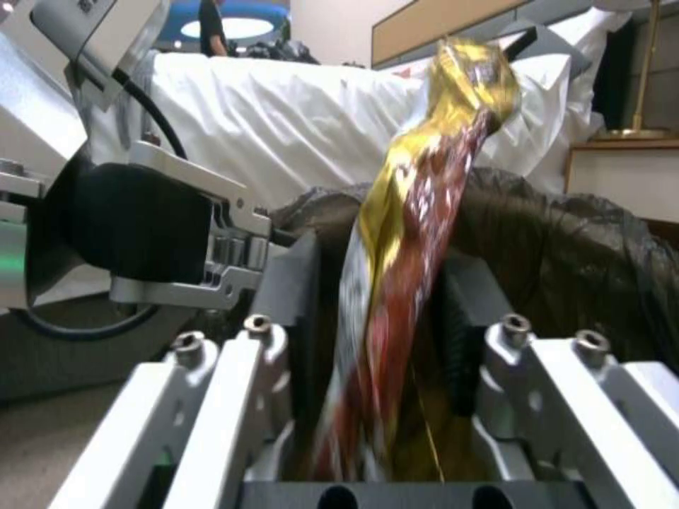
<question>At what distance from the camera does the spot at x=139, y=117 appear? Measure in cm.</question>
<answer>59.5 centimeters</answer>
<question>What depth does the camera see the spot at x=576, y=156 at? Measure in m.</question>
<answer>1.120 meters</answer>
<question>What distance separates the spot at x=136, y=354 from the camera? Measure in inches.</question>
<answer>30.5 inches</answer>
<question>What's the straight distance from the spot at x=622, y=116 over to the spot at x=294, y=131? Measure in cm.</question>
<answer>123.4 centimeters</answer>
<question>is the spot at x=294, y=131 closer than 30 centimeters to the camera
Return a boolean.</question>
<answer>false</answer>
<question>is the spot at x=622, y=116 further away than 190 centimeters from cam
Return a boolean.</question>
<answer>false</answer>
